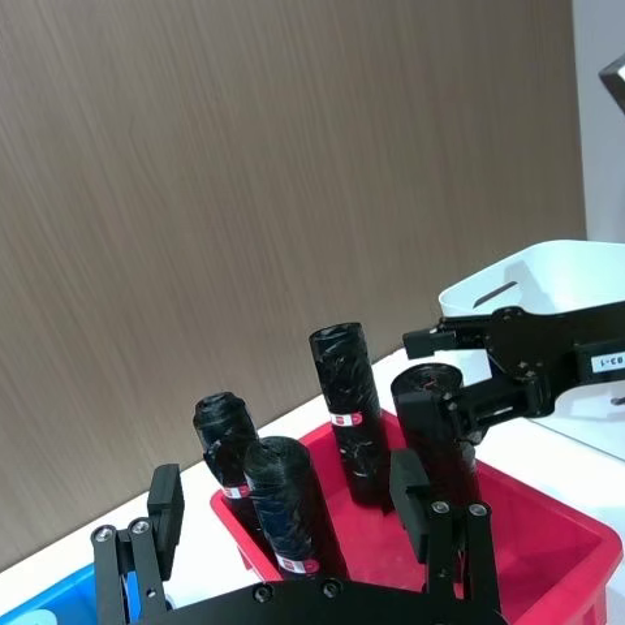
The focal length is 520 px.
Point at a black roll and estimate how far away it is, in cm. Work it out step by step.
Location: (287, 495)
Edges: (260, 521), (325, 501)
Size in pixels = sqrt((325 - 260)^2 + (521 - 501)^2) = 68 px
Real size: about 4.1 cm
Distance = focal length * real size / size in pixels = 520 * 4.1 / 68 = 31.4 cm
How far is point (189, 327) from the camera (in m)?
0.57
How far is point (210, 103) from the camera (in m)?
0.54
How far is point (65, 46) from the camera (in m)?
0.47
